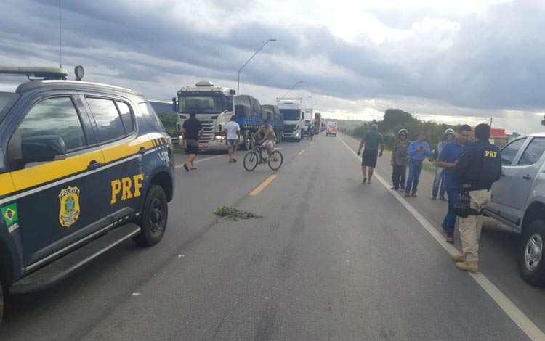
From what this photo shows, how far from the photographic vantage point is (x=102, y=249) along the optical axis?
437cm

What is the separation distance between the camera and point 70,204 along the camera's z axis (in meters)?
3.95

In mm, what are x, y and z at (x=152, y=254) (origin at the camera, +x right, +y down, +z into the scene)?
(-1504, 1049, 5590)

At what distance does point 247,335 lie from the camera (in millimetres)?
3570

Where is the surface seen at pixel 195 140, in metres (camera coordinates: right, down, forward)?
(-2.56, -1.00, 14.81)

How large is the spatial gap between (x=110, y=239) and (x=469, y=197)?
4.26 m

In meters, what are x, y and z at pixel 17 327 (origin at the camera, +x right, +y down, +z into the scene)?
(-2.06, 1.27, 3.60)

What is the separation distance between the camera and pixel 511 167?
6.57 m

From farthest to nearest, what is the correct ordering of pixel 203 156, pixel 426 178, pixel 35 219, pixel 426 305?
pixel 203 156 > pixel 426 178 > pixel 426 305 > pixel 35 219

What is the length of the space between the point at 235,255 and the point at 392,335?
96.3 inches

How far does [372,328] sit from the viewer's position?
379cm

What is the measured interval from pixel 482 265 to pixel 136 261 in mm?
4326

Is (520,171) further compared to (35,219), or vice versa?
(520,171)

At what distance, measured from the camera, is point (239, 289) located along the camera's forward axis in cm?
452

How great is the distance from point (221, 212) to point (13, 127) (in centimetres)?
484

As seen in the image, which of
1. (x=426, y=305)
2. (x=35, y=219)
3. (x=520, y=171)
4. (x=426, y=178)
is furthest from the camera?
(x=426, y=178)

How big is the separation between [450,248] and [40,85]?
5523 millimetres

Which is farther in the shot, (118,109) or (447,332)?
(118,109)

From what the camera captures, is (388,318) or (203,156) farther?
(203,156)

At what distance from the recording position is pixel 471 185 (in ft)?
18.5

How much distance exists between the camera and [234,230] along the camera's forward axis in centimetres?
693

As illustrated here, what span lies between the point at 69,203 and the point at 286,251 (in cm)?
288

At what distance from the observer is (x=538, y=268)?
16.0 ft
